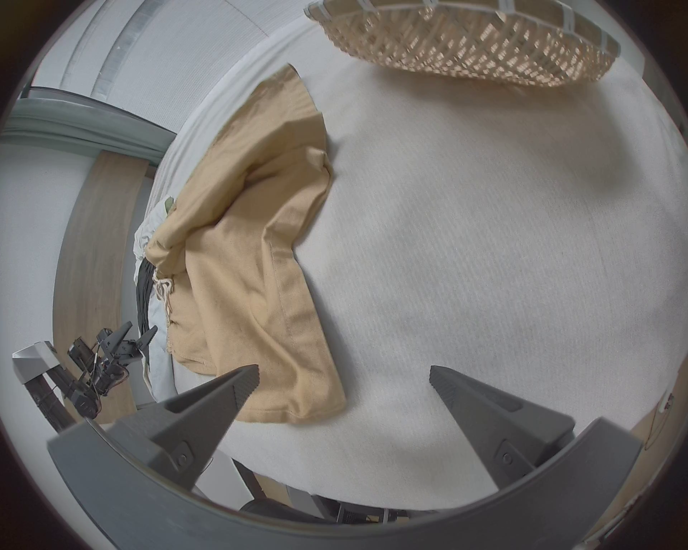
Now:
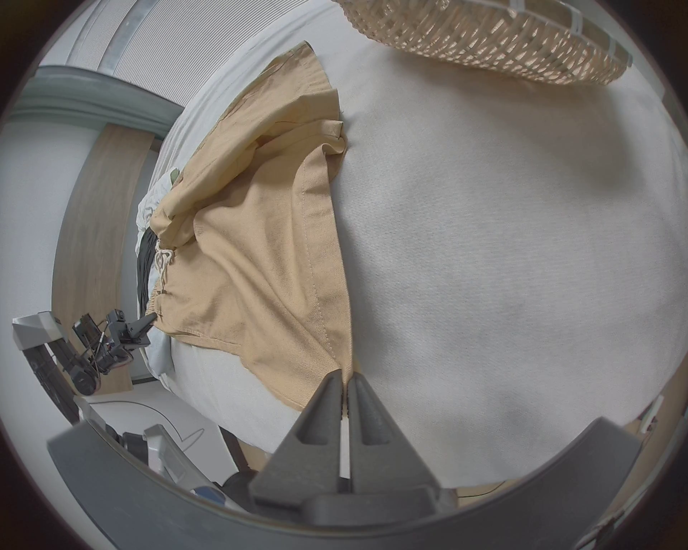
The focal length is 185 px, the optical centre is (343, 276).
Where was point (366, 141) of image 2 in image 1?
[356, 165]
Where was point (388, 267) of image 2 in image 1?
[390, 298]
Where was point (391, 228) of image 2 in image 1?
[390, 257]
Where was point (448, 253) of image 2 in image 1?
[452, 279]
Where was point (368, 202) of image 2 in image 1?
[364, 230]
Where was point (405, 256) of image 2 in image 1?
[407, 286]
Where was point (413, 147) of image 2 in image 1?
[406, 168]
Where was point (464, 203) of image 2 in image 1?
[465, 225]
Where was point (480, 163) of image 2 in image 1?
[478, 179]
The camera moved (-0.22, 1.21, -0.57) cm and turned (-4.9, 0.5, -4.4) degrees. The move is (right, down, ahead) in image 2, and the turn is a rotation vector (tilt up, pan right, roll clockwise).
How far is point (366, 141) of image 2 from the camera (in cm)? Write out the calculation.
In image 1: (356, 165)
Lens distortion: too large to triangulate
Depth ≈ 12.1 cm
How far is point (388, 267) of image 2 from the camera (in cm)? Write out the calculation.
In image 1: (390, 298)
Lens distortion: small
Without the rotation = (390, 298) rotated by (4.9, -0.5, 4.4) degrees = (387, 286)
Disparity in y = 286 − 267 = 19 px
Pixels from centre = 286 − 276 = 10 px
Depth = (focal length × move down − pixels from centre × move ahead) / disparity = (185 × 1.21 − 10 × (-0.57)) / 19 = (223.85 − (-5.7)) / 19 = 229.55 / 19 = 12.1 cm
